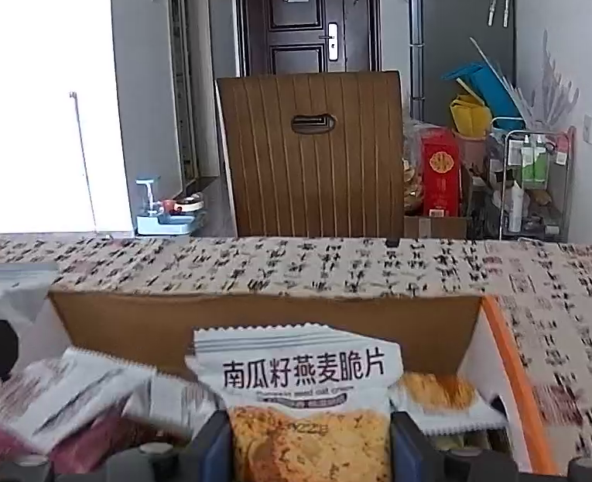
Has the spot at (187, 104) got more than 20 ft of space between it and the camera? Reply YES or NO. Answer: NO
Which is more close to camera, the spot at (294, 403) or the spot at (504, 215)? Answer: the spot at (294, 403)
Please tell me the depth of the spot at (449, 199) as seen from the camera. [feet] Round it. Answer: 6 ft
Which is farther from the spot the photo was taken from, the spot at (159, 432) or the spot at (200, 152)? Answer: the spot at (200, 152)
